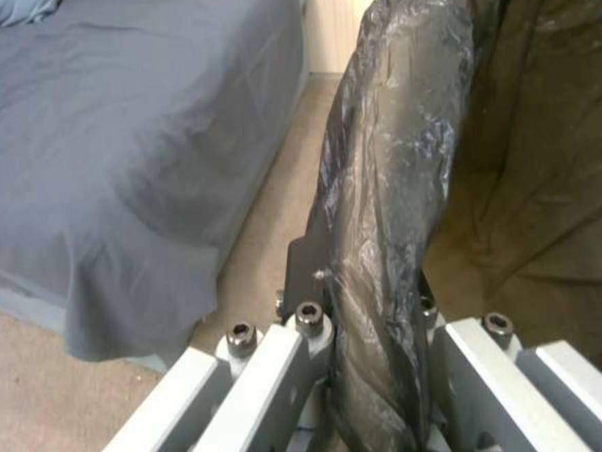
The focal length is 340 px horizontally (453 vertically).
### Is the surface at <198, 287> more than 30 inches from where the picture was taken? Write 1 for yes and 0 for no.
0

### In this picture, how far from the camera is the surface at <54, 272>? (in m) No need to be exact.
About 0.36 metres.

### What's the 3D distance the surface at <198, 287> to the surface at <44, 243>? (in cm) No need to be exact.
About 17 centimetres.

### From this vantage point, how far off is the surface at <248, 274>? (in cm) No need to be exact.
About 65 centimetres.

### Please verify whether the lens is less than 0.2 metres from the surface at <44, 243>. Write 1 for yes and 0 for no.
0

